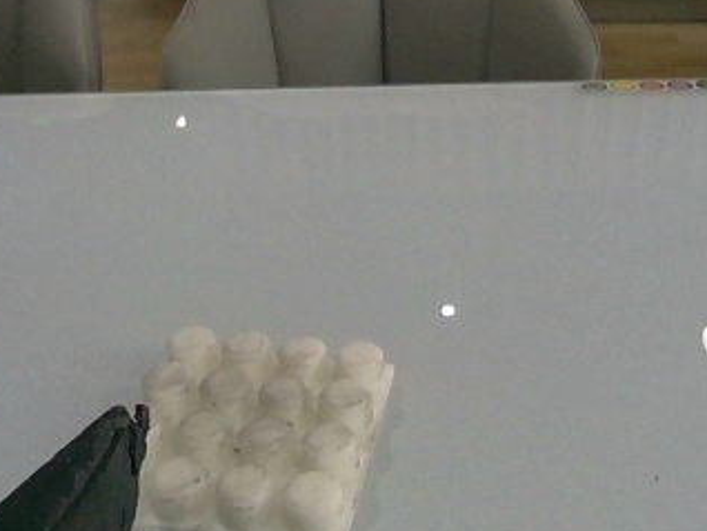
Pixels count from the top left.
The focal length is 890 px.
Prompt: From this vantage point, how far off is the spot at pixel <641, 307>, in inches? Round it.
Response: approximately 22 inches

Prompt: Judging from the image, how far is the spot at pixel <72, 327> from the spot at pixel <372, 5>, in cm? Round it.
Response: approximately 59 centimetres

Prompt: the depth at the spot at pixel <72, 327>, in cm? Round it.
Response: approximately 56 centimetres

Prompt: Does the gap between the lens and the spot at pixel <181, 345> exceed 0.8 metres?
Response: no

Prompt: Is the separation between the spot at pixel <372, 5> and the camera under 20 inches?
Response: no

